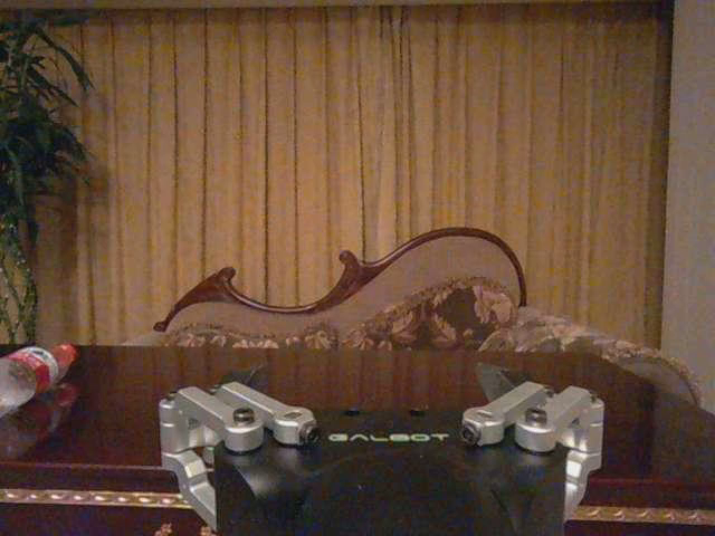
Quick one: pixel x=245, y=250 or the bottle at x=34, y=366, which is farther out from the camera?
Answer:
pixel x=245, y=250
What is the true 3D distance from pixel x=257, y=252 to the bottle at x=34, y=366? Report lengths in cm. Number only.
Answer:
202.6
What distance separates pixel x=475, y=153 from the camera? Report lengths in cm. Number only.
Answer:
248.7
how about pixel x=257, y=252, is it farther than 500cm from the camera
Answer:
no
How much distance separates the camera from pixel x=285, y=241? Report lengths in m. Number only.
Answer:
2.540
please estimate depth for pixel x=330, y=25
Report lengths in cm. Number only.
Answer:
245.7
